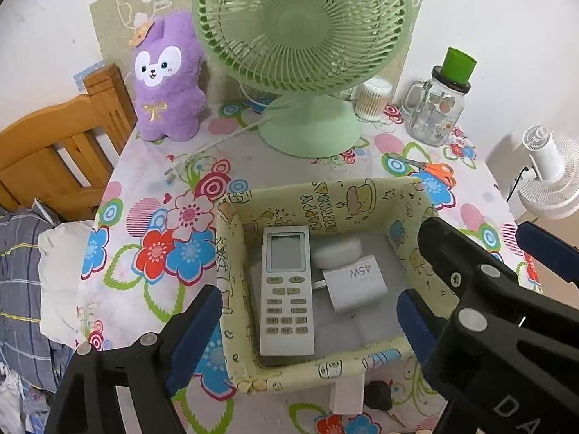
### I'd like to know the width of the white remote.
0.043 m.

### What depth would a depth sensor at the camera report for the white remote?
0.195 m.

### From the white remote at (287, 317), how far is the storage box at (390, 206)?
0.154 m.

